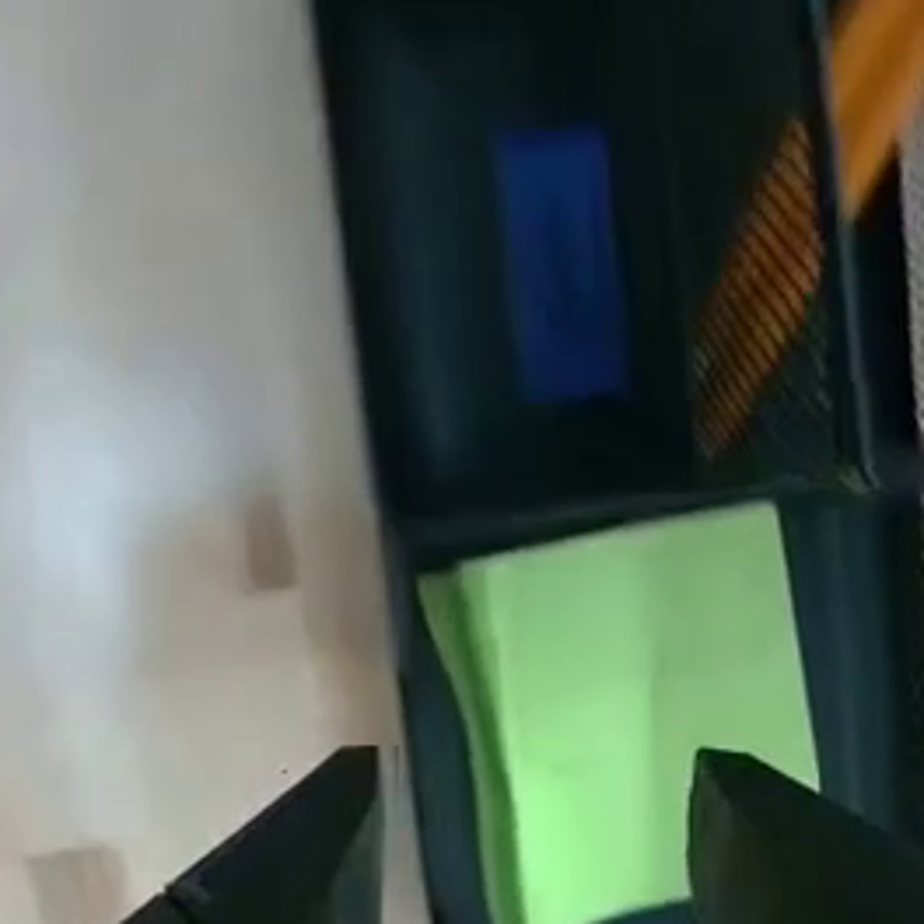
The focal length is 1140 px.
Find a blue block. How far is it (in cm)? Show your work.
Location: (558, 260)
Opposite edges: (548, 130), (574, 399)
Size in the image = √((574 - 548)² + (399 - 130)²) = 270 px
Real size ≈ 4.8 cm
Distance = focal length · real size / size in the image = 1140 · 4.8 / 270 = 20.3 cm
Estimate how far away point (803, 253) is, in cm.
16.3
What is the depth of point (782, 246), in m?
0.168
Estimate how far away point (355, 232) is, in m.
0.209
